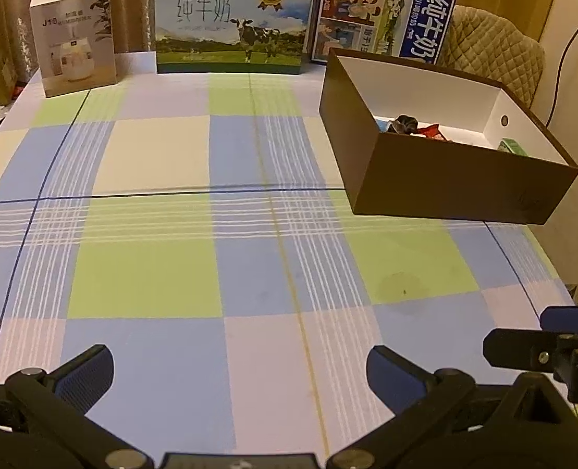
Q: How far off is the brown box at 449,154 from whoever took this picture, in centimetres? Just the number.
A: 40.5
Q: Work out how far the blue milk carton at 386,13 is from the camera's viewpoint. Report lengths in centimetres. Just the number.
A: 67.6
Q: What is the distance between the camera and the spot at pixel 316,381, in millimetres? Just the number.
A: 314
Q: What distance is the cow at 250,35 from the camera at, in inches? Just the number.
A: 24.9
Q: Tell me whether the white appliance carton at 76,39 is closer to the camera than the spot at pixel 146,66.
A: Yes
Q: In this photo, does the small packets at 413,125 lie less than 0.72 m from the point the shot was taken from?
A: Yes
